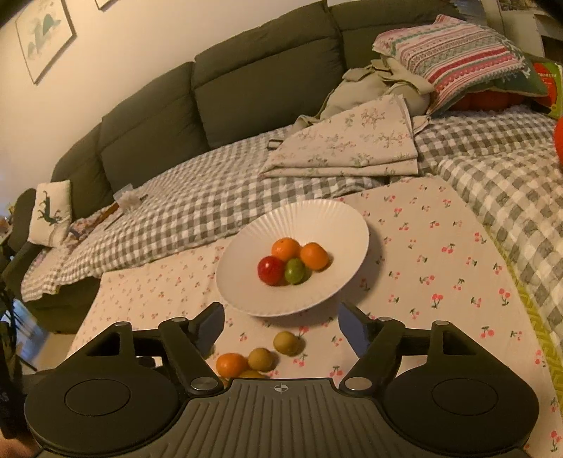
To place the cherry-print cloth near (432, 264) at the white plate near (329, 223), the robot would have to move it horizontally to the left in the image.
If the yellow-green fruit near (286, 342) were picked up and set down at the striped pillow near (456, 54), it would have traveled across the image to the right.
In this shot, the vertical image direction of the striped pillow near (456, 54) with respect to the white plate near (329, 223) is up.
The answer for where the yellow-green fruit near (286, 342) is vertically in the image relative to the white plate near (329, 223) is down.
